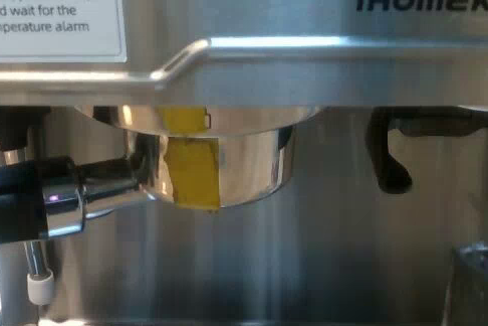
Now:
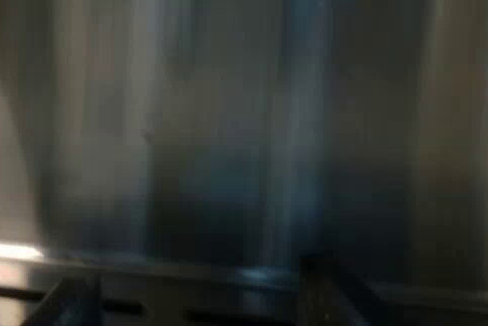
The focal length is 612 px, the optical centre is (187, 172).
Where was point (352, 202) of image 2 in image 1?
[313, 270]
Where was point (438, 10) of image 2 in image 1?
[343, 158]
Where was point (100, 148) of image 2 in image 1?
[155, 251]
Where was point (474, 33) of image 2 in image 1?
[365, 168]
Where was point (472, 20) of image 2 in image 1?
[363, 161]
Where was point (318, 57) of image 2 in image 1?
[281, 188]
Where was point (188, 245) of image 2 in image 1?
[212, 308]
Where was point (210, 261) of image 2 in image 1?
[227, 318]
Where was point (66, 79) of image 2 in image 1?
[134, 212]
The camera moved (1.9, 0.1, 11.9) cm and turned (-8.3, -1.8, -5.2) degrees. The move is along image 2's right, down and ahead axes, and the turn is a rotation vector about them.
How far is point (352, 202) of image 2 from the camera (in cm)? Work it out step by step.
Match in image 1: (313, 270)
Lens distortion: small
With the camera's turn undone = (313, 270) rotated by (8.3, 1.8, 5.2) degrees = (326, 193)
Disparity in x = 326 - 352 = -26 px
Pixels from centre = 326 - 187 = 139 px
Depth = (focal length * move right - pixels from centre * move ahead) / disparity = (612 * 1.9 - 139 * 11.9) / (-26) = (1162.8 - 1654.1) / (-26) = -491.3 / (-26) = 18.9 cm
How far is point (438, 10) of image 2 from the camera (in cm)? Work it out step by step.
Match in image 1: (343, 158)
Lens distortion: small
With the camera's turn undone = (343, 158) rotated by (8.3, 1.8, 5.2) degrees = (370, 83)
Disparity in y = 83 - 10 = 73 px
Pixels from centre = 83 - 172 = -89 px
Depth = (focal length * move down - pixels from centre * move ahead) / disparity = (612 * 0.1 - (-89) * 11.9) / 73 = (61.2 - (-1059.1)) / 73 = 1120.3 / 73 = 15.3 cm
